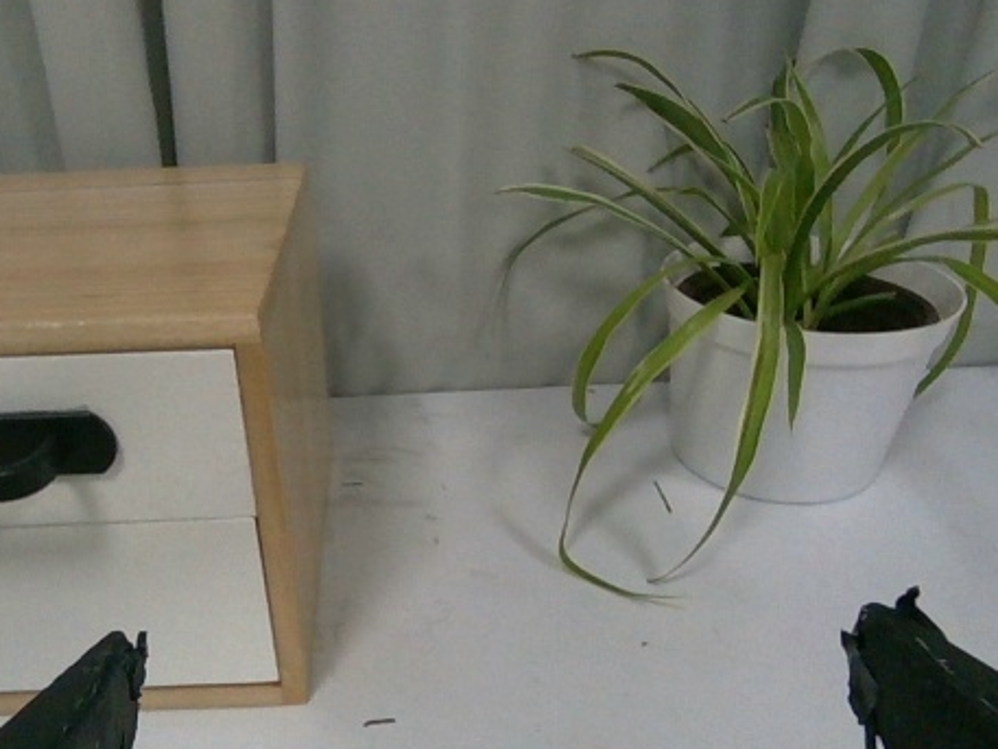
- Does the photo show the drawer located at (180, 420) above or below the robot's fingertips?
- In the photo, the drawer located at (180, 420) is above the robot's fingertips.
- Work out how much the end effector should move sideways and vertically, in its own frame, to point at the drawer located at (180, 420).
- Move 9.2 cm left and 9.9 cm down.
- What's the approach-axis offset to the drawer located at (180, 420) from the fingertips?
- 23.2 cm.
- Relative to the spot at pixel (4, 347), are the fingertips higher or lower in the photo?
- The fingertips are lower in the photo.
